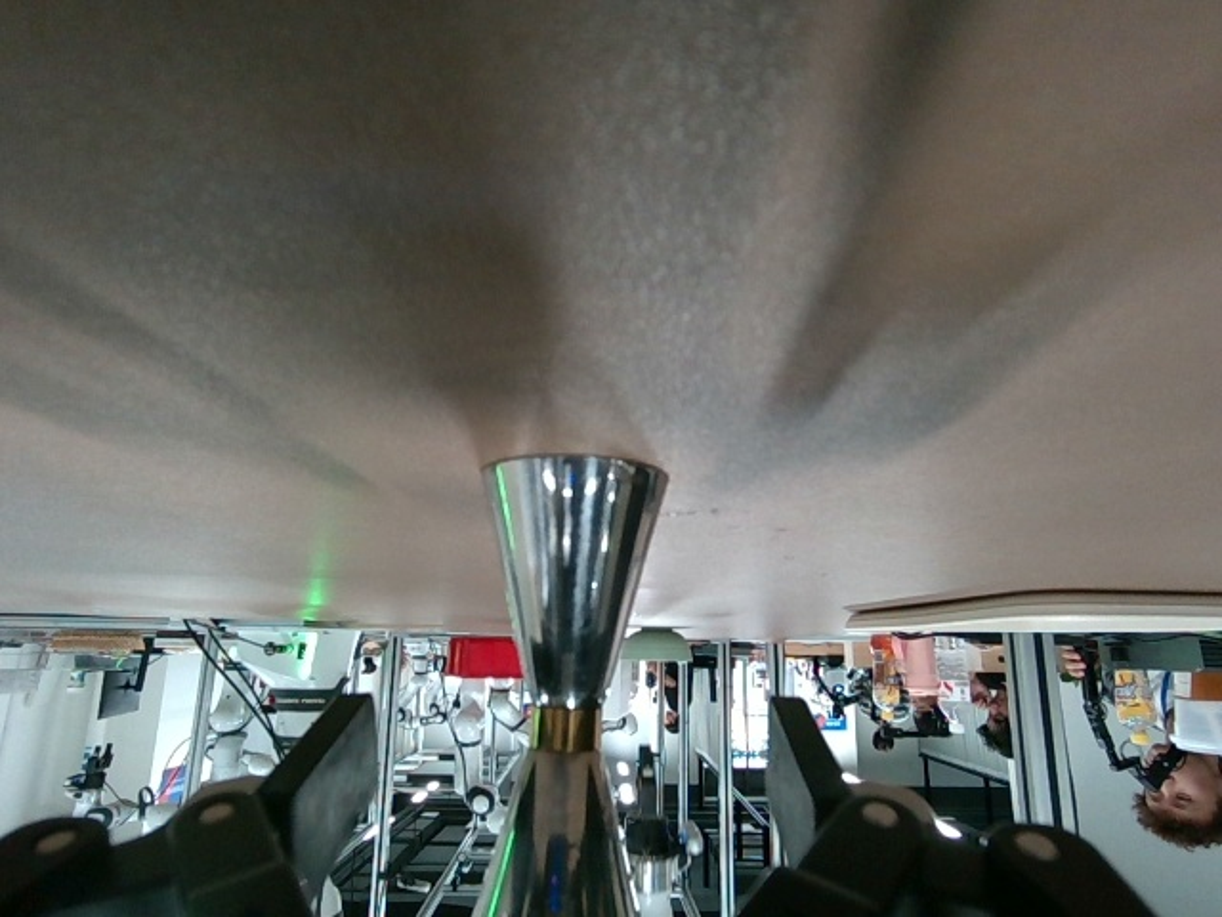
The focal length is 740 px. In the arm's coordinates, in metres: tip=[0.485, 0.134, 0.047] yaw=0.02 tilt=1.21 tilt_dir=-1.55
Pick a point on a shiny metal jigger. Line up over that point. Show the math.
Shiny metal jigger: at (566, 574)
Spot straight below the gripper: (573, 494)
Offset right in the image ~ 0.001 m
Offset up in the image ~ 0.027 m (measured parallel to the ground, though from here the point appears below the landing spot)
Image right, in the arm's axes = (cos(yaw), sin(yaw)) = (cos(0.02), sin(0.02)) = (1.000, 0.020)
Image up, in the arm's axes = (-sin(yaw), cos(yaw)) = (-0.020, 1.000)
Move = offset right * image right + offset up * image up = 0.001 * (1.000, 0.020) + 0.027 * (-0.020, 1.000) = (0.000, 0.027) m
New position = tip + move = (0.485, 0.134) + (0.000, 0.027) = (0.485, 0.161) m
Distance to move = sqrt(0.000**2 + 0.027**2) = 0.027 m
Lined up before the move (within 0.02 m)? 0.027 >= 0.02, so no
